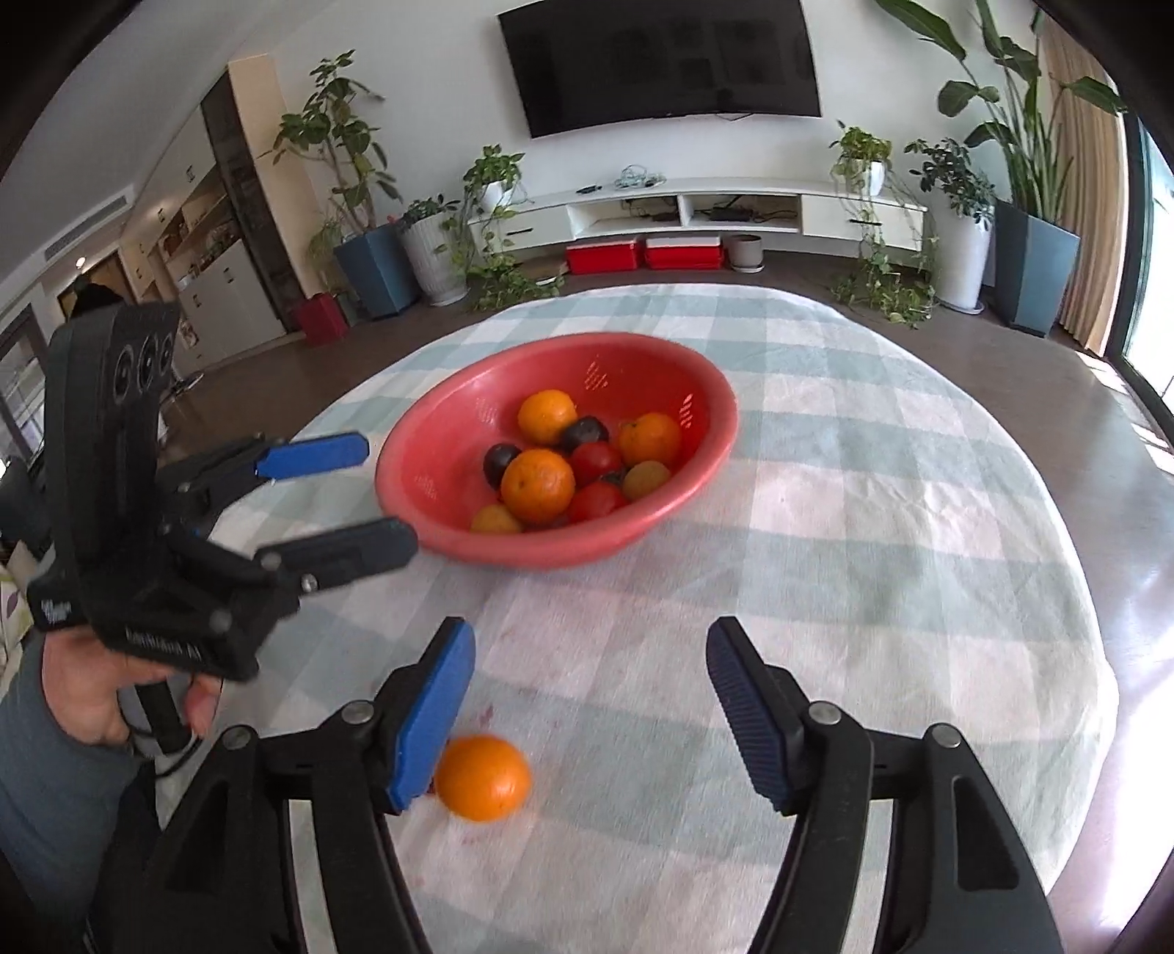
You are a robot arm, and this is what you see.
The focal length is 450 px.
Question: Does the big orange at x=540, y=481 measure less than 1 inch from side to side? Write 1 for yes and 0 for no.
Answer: 0

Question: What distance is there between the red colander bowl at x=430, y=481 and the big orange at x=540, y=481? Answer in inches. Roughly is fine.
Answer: Somewhere around 3 inches.

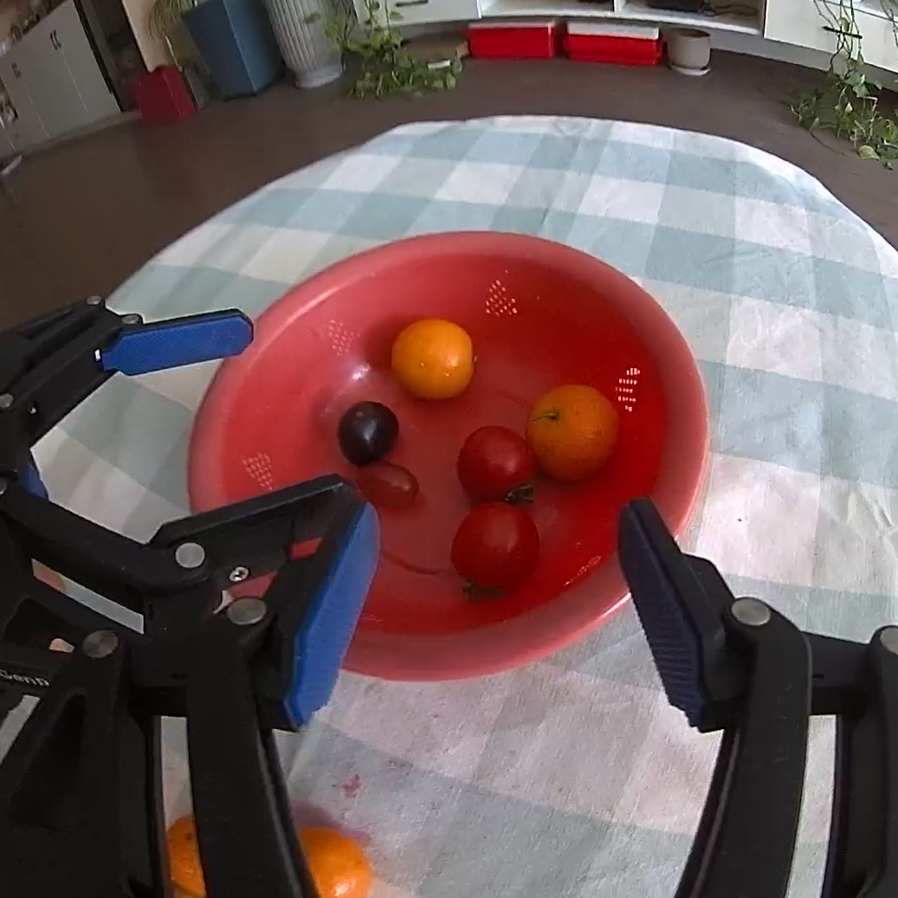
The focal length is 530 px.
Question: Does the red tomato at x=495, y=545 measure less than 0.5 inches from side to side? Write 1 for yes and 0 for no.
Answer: 0

